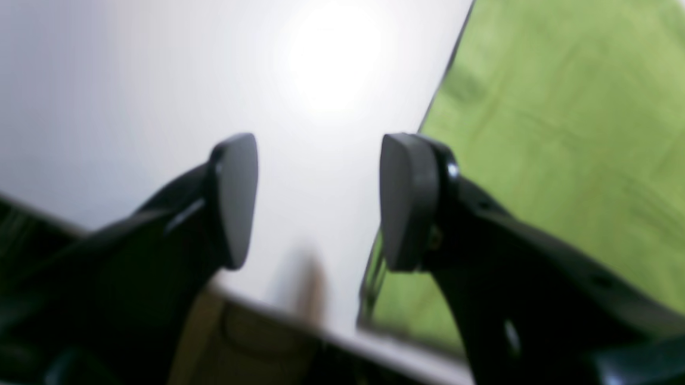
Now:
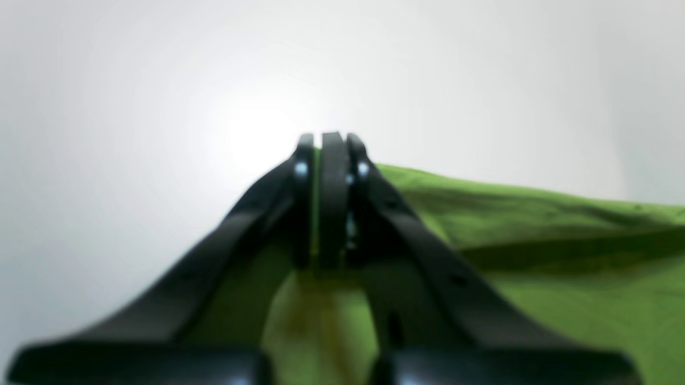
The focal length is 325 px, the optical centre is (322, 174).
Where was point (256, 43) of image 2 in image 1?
out of view
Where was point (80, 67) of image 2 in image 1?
out of view
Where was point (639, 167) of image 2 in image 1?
out of view
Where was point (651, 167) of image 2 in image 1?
out of view
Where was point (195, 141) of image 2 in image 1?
out of view
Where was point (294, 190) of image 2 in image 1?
on the gripper
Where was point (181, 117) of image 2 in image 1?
out of view
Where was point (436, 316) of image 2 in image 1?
on the gripper
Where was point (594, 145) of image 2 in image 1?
out of view
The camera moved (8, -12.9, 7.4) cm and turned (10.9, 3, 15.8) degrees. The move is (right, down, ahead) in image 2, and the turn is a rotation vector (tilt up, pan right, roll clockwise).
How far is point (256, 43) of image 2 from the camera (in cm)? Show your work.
In image 1: out of view, so can't triangulate
Depth by eye ≈ 21.3 cm
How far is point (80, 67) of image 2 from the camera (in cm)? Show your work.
In image 1: out of view, so can't triangulate
Depth by eye ≈ 19.2 cm
